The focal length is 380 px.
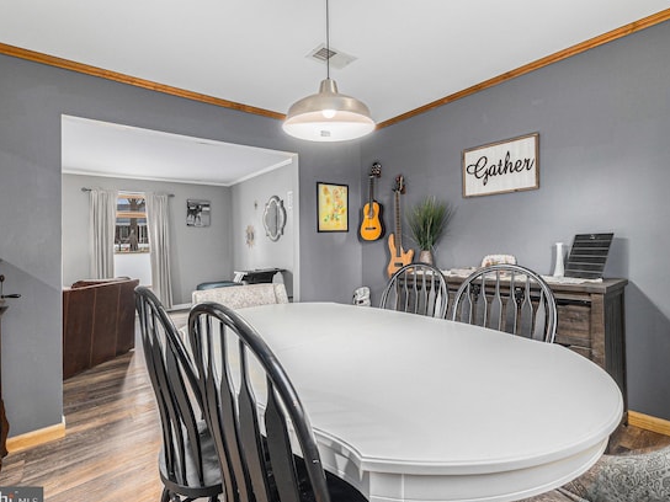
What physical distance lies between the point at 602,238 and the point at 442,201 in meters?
1.32

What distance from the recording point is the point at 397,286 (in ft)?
7.47

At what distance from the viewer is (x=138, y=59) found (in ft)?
8.39

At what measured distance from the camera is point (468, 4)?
1.96 meters

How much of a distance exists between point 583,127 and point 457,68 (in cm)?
93

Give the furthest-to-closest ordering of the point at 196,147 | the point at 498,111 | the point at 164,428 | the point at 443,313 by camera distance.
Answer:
the point at 196,147 → the point at 498,111 → the point at 443,313 → the point at 164,428

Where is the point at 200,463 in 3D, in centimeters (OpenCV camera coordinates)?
(-37, 59, 107)

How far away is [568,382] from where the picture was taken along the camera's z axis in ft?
3.12

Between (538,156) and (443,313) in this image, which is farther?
(538,156)

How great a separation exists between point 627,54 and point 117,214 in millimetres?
7106

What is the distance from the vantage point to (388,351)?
128 cm

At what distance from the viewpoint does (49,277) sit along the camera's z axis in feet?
8.14

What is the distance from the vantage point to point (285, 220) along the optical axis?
5.87 m

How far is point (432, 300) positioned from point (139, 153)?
451 centimetres

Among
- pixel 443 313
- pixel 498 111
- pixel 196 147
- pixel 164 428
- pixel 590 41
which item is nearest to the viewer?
pixel 164 428

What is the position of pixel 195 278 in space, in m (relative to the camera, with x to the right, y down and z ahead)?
(-2.60, 0.52, 7.29)

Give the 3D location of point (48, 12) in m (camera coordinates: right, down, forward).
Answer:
(-1.50, -1.25, 2.08)

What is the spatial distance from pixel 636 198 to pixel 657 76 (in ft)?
2.28

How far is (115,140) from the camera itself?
4.47 metres

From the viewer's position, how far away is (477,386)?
94 centimetres

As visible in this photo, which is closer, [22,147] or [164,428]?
[164,428]

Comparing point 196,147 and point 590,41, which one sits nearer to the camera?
point 590,41

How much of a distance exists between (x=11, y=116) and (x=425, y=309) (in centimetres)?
269
